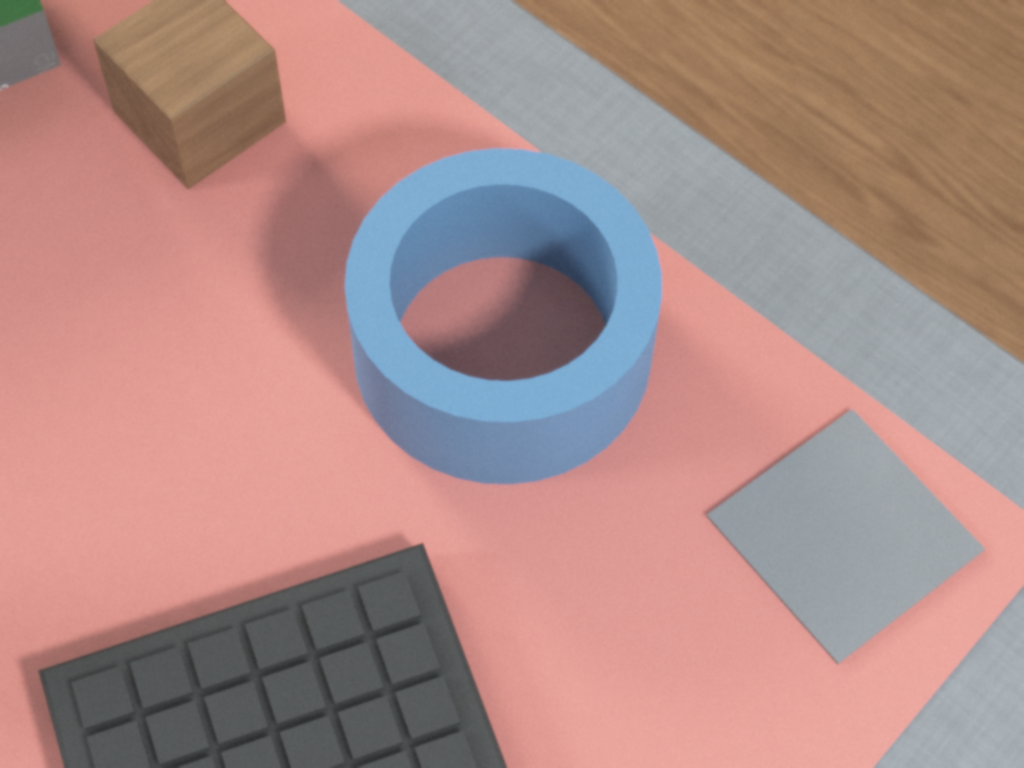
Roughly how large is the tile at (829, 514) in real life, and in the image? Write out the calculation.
Physical size ≈ 6.7 cm
Endpoints: (781, 460), (911, 607)
Size in the image = √((911 - 781)² + (607 - 460)²) = 196 px
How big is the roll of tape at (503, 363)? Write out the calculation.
Physical size ≈ 11.5 cm
Endpoints: (503, 148), (503, 483)
Size in the image = 483 - 148 = 335 px
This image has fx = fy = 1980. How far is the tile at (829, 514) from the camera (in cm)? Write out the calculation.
Depth = focal length · physical size / size in the image = 1980 · 6.7 / 196 = 67.7 cm
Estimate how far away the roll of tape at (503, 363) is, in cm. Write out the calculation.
Depth = focal length · physical size / size in the image = 1980 · 11.5 / 335 = 68.0 cm
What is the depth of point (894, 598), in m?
0.656
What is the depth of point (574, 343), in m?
0.702
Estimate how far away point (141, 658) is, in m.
0.631
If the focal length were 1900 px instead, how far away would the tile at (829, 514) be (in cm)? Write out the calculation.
Depth = focal length · physical size / size in the image = 1900 · 6.7 / 196 = 64.9 cm
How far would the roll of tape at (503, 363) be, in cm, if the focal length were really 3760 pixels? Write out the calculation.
Depth = focal length · physical size / size in the image = 3760 · 11.5 / 335 = 129.1 cm
